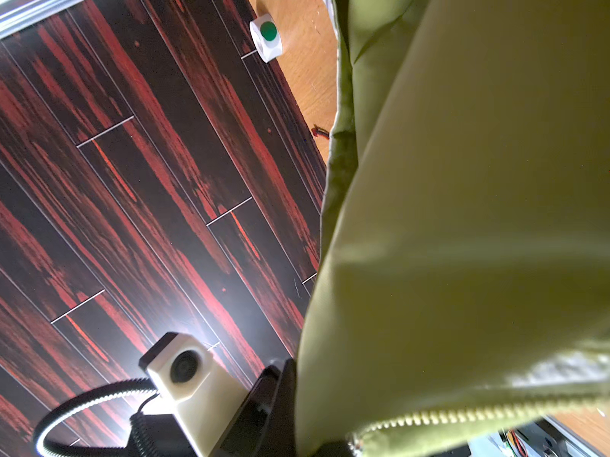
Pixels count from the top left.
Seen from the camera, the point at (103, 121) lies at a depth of 455 mm.
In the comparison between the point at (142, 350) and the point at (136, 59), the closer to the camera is the point at (136, 59).
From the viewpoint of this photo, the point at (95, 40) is 432 mm away.
